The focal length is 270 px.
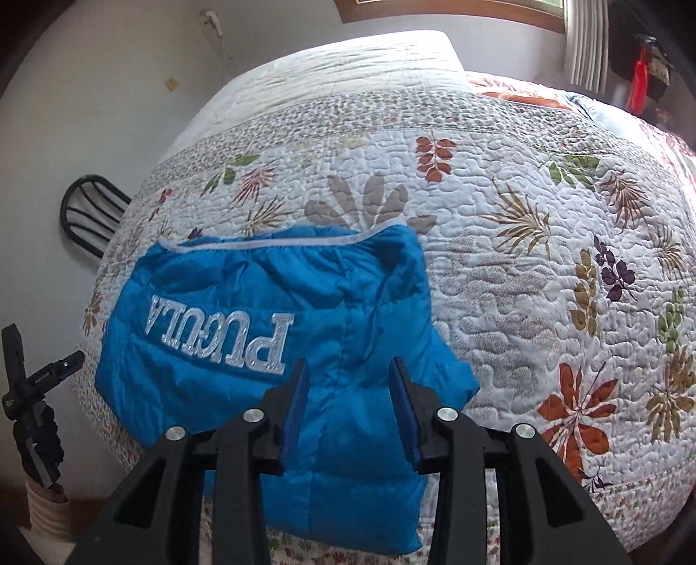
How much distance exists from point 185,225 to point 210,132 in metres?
0.395

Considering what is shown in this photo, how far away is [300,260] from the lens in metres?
0.246

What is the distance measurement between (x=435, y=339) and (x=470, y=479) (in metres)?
0.154

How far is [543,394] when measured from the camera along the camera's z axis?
6.80 inches

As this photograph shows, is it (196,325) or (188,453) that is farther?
(196,325)

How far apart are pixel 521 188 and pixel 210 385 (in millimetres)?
385

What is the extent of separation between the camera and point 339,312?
210 mm

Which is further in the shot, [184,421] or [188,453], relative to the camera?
[184,421]

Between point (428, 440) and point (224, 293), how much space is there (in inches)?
9.48

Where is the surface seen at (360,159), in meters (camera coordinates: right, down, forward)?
(0.017, -0.188, 0.334)

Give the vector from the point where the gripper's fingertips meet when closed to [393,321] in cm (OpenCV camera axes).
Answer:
(3.2, -1.8, 6.6)

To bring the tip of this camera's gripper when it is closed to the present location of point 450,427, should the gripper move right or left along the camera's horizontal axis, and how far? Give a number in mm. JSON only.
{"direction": "right", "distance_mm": 30}

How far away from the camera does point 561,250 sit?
0.214 m

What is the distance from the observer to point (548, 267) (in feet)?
0.685

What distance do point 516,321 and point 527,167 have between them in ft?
0.728

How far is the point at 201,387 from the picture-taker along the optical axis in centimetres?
20.4

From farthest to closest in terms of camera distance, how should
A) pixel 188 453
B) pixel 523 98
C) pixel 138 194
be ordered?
pixel 138 194 → pixel 523 98 → pixel 188 453

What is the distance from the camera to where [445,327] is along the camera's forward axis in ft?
0.727

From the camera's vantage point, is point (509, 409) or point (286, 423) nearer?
point (286, 423)

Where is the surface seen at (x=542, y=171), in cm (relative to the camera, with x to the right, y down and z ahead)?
(26.9, -17.4, 26.7)

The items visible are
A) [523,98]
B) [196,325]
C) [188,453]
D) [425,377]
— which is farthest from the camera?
[523,98]

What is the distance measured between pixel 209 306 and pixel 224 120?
2.196ft

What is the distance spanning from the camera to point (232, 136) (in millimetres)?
499

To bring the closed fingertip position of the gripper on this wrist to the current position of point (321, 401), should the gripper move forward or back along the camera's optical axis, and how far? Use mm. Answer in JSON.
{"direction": "forward", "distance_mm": 54}

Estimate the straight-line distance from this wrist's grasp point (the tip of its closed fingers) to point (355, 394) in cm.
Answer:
6.1

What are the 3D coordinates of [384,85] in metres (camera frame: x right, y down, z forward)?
(0.075, -0.434, 0.421)

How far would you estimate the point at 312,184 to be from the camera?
34.3 cm
